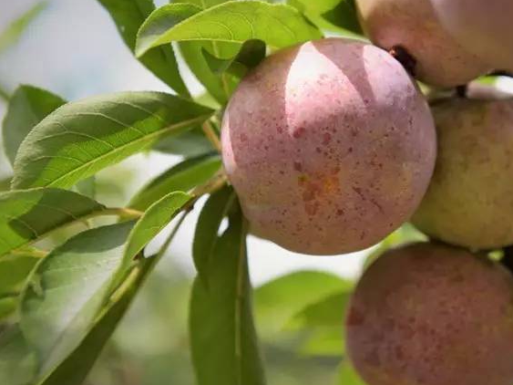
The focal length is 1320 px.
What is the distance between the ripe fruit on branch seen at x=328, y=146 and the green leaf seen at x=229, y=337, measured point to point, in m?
0.085 meters
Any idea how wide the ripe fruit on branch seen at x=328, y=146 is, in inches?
1.9 inches
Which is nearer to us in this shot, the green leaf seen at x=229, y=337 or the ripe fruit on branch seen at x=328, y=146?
the ripe fruit on branch
